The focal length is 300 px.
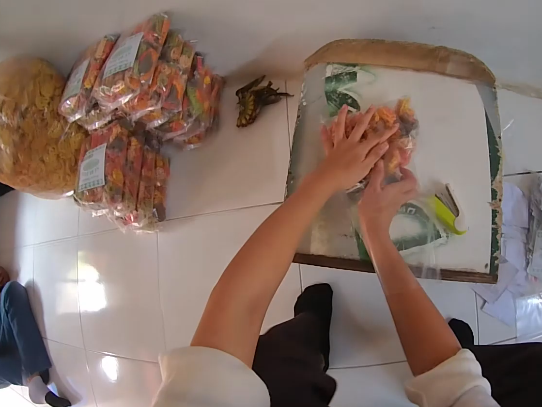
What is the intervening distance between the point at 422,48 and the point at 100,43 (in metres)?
0.735

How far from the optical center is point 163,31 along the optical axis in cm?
55.1

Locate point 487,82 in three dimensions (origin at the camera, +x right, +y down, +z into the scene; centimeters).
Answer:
(41.5, -25.3, 43.9)

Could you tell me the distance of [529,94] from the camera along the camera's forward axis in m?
0.565

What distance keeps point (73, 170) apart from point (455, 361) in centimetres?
100.3

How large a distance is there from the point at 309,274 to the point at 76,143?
75.6cm

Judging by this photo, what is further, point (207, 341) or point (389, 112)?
point (389, 112)

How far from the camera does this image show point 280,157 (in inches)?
29.02

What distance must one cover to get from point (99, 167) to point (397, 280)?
64.2 centimetres

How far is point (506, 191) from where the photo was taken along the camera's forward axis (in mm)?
533

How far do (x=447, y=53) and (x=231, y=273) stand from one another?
1.687ft

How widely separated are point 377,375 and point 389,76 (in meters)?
0.628

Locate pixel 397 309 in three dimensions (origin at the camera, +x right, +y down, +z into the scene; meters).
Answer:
(0.152, 0.129, 0.322)

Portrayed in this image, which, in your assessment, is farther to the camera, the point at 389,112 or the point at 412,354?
the point at 389,112

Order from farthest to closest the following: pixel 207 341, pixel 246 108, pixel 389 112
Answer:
pixel 246 108
pixel 389 112
pixel 207 341

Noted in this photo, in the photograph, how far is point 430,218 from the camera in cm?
44.5

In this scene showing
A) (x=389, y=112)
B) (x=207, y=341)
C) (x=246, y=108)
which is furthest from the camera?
(x=246, y=108)

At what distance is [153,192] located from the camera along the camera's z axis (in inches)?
29.46

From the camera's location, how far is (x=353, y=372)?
559mm

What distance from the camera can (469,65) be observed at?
42.1 cm

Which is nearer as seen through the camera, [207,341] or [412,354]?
[207,341]

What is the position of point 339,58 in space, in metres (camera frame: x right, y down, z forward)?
(0.125, -0.288, 0.524)

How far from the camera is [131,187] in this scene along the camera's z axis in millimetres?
674
